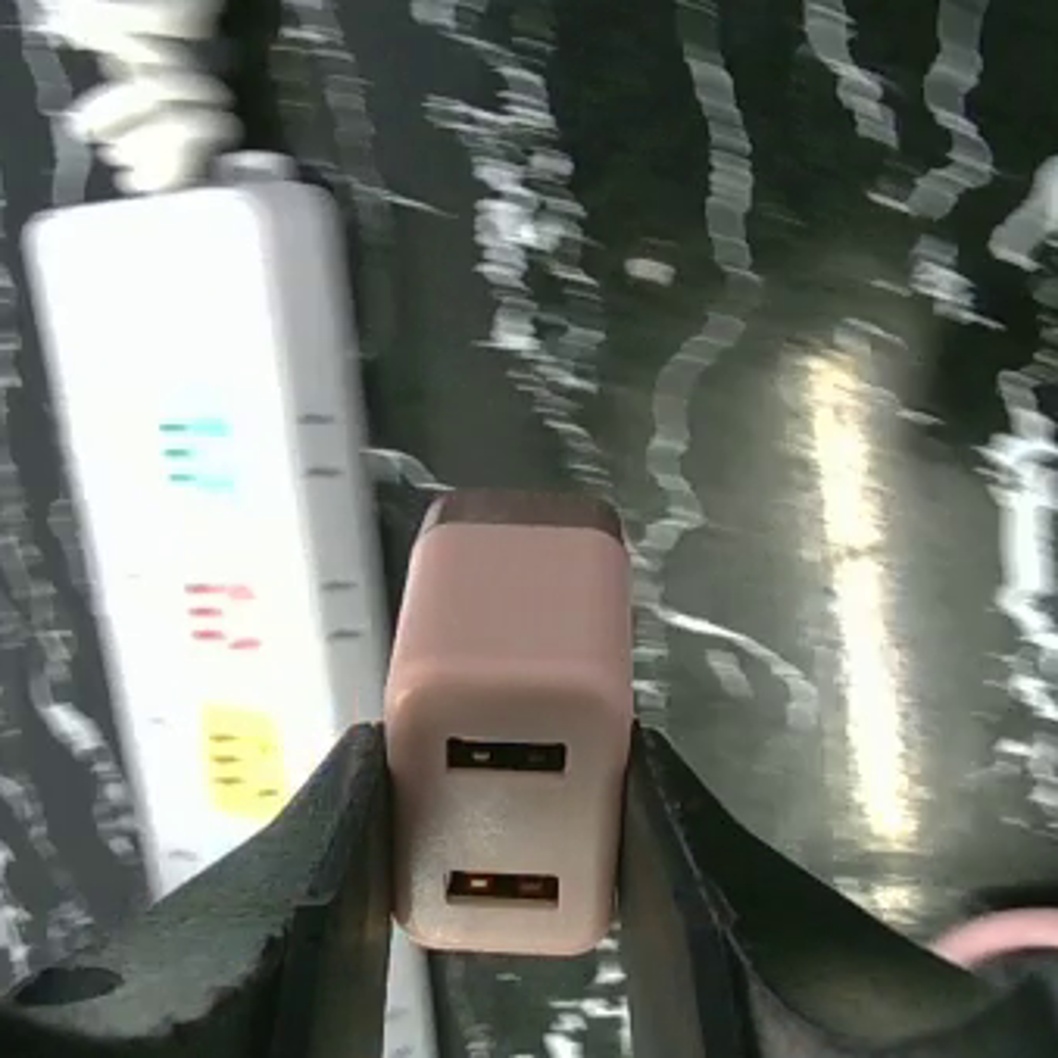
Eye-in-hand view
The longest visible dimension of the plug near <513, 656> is 5.2 centimeters.
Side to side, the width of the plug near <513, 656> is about 2.5 centimeters.
